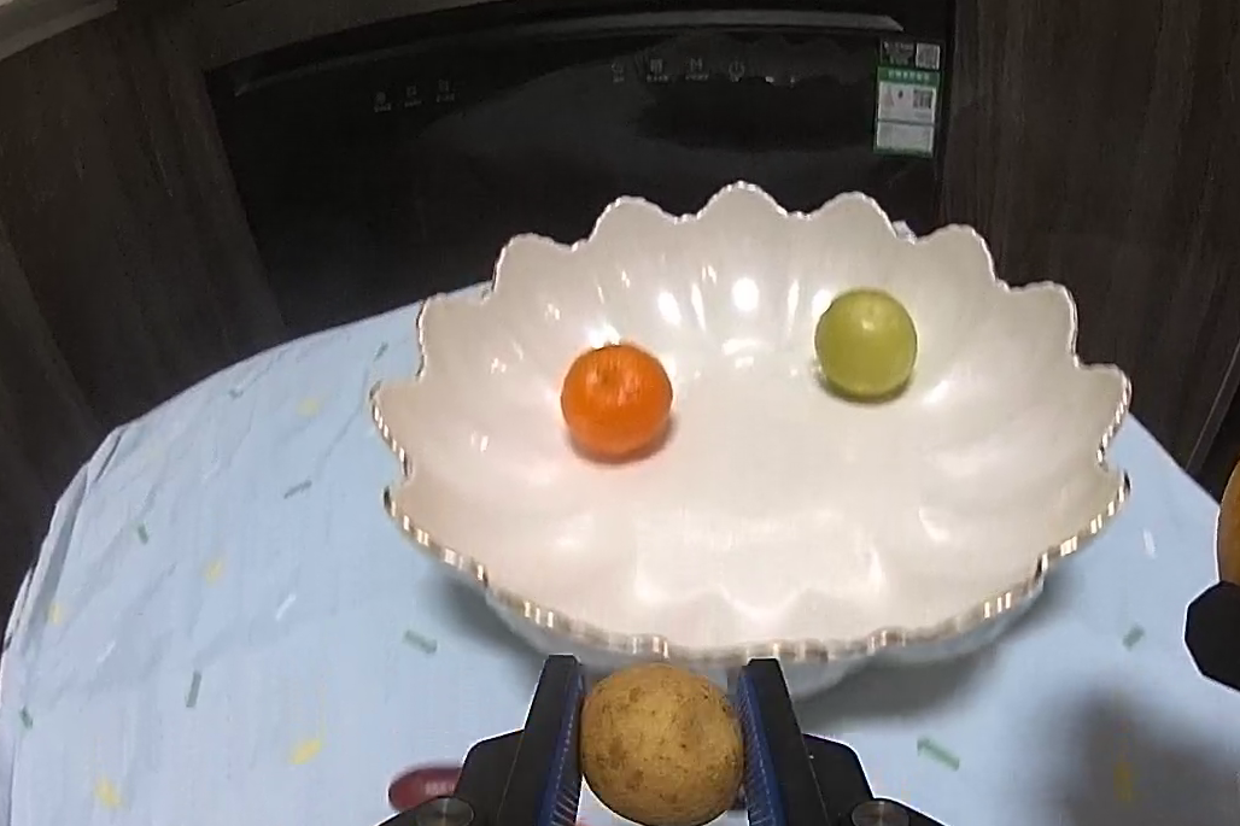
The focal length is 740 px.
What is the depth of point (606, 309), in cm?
35.8
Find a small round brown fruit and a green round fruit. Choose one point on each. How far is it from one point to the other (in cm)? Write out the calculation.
Small round brown fruit: at (662, 742), depth ≈ 10.2 cm
Green round fruit: at (866, 341), depth ≈ 31.1 cm
Offset in the image plane ≈ 13.6 cm
Depth offset = 31.1 - 10.2 = 20.9 cm
Straight-line distance = sqrt(offset in the image plane^2 + depth offset^2) = sqrt(13.6^2 + 20.9^2) = 24.9 cm
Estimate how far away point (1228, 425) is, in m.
0.56
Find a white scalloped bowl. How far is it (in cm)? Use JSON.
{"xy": [743, 625], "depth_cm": 25.1}
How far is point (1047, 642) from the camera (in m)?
0.24
